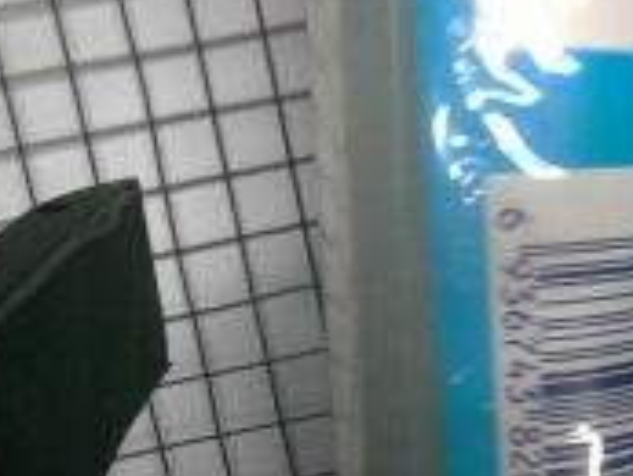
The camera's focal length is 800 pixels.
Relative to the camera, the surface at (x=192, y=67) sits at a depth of 15.9 cm.
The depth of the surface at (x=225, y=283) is 16.2 cm.
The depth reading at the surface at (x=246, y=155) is 16.0 cm.
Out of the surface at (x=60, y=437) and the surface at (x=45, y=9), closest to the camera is the surface at (x=60, y=437).
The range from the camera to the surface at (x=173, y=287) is 16.2 cm.
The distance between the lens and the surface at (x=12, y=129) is 16.2 cm.
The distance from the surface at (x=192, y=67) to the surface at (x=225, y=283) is 4.2 cm.
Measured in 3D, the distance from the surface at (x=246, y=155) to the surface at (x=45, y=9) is 4.5 cm.
